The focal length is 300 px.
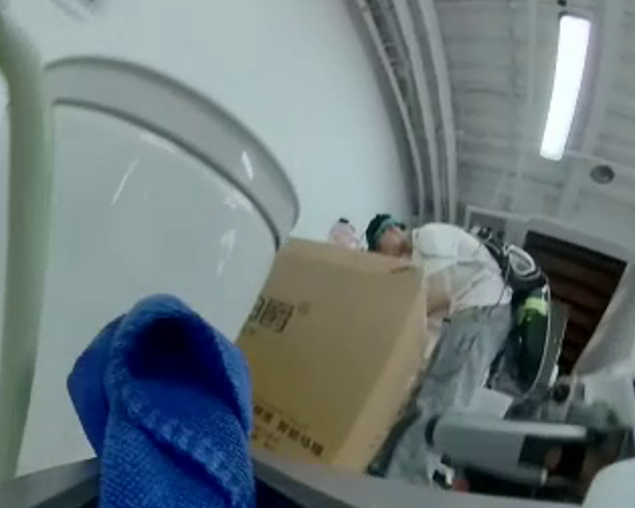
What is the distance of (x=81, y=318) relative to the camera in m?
0.155

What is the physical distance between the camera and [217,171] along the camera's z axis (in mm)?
213

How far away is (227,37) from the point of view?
1.100m

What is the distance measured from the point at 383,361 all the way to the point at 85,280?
63.7cm

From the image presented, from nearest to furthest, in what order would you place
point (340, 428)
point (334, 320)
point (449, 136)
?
point (340, 428) < point (334, 320) < point (449, 136)

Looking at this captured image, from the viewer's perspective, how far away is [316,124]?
177.1 cm

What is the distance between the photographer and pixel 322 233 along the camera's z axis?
81.62 inches

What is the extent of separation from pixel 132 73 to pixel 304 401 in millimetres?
692

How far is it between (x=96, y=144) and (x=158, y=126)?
0.046 metres

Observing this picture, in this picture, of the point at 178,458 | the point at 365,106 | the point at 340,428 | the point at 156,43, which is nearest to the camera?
the point at 178,458

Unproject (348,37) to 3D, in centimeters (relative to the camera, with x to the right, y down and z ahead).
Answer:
(29.9, -141.4, 196.5)

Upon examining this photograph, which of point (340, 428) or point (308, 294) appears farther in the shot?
point (308, 294)

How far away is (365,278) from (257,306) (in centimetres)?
28.4

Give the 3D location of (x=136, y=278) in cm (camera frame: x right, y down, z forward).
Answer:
(-11.8, 1.4, 17.8)

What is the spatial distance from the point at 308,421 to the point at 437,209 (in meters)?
3.656

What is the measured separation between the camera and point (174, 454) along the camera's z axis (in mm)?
56

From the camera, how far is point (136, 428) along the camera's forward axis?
5.5 cm

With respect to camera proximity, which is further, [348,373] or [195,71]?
[195,71]

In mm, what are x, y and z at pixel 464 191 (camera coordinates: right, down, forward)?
(1708, -729, 3741)

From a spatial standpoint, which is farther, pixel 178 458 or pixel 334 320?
pixel 334 320

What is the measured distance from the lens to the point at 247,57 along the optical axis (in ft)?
3.991

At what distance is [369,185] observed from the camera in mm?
2608

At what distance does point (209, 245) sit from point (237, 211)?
3.6 centimetres
